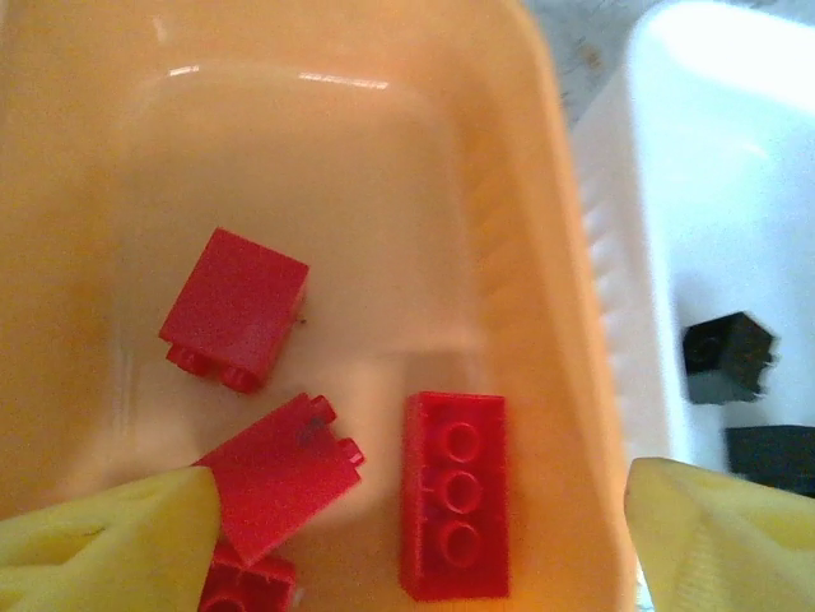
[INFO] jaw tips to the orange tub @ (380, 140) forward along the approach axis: 154 mm.
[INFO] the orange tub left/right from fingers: Left: 16 mm.
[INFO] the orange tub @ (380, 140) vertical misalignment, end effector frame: Up: 43 mm.
